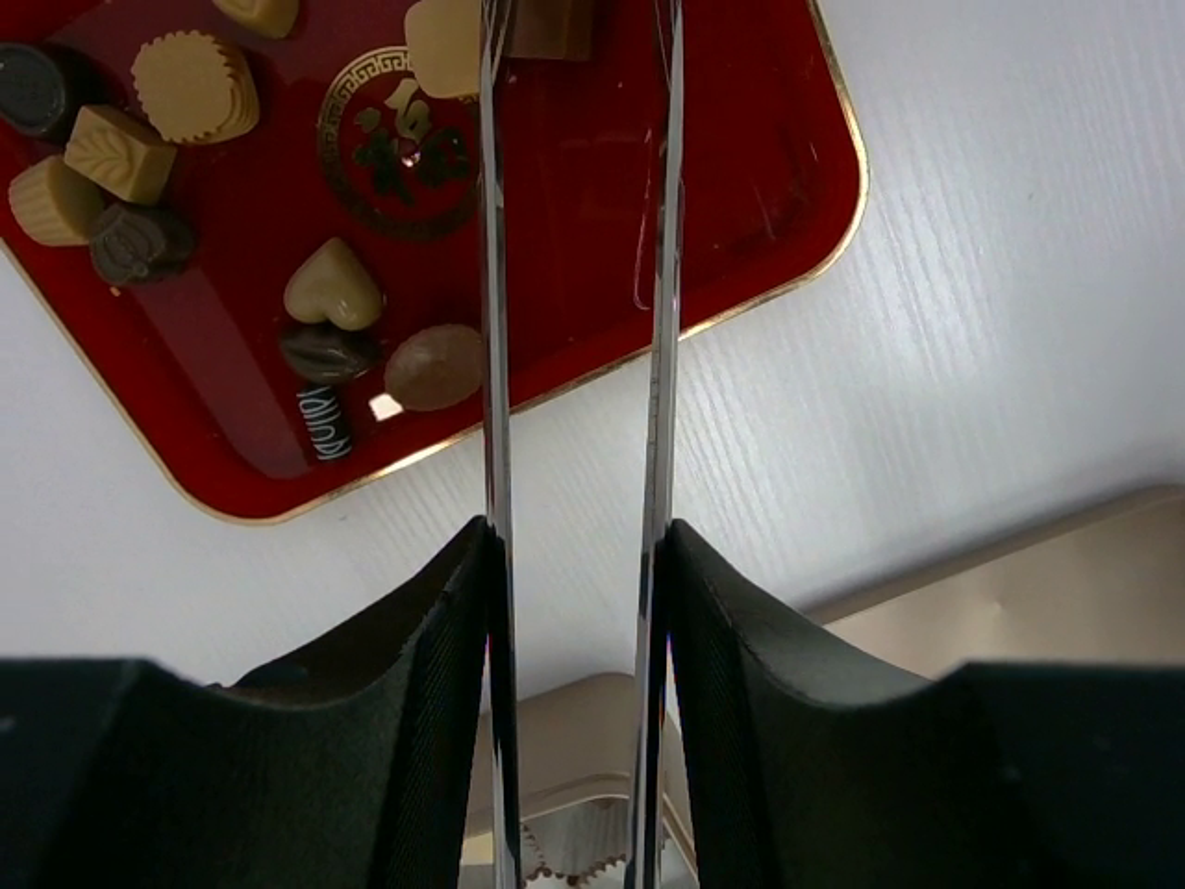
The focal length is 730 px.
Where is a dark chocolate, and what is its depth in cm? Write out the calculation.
Location: (47, 82)
Edge pixels: (51, 47), (51, 141)
Apparent size = 141 - 47 = 94 px
True size ~ 2.5 cm
Distance = focal length * true size / apparent size = 730 * 2.5 / 94 = 19.4 cm
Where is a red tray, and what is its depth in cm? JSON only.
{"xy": [182, 350], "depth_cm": 24.6}
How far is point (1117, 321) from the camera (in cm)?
23.4
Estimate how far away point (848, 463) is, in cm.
25.4
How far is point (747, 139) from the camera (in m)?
0.217
